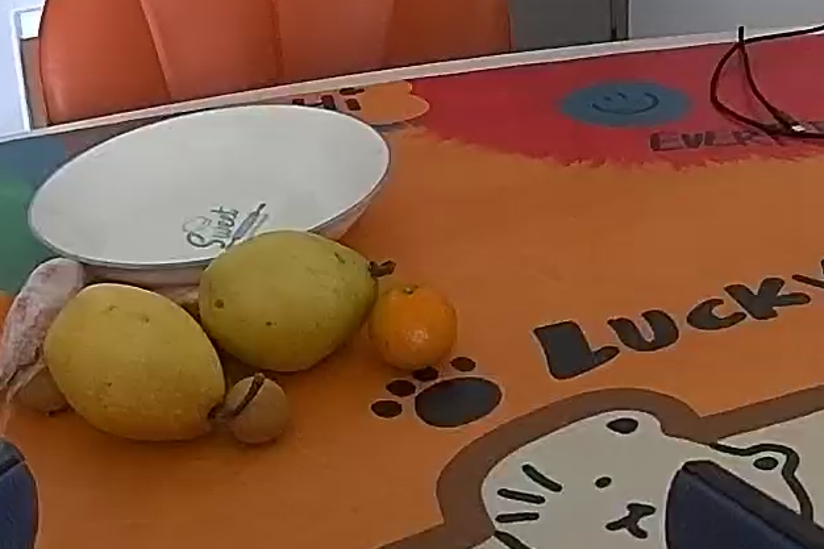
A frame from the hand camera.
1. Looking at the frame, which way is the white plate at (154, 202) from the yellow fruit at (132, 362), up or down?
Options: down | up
up
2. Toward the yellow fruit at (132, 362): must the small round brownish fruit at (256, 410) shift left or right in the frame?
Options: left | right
left
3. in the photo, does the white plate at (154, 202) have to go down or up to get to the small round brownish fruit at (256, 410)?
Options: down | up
down
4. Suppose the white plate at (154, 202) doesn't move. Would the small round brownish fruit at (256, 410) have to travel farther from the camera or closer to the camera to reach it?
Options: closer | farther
farther
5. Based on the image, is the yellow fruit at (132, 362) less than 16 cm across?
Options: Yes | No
Yes
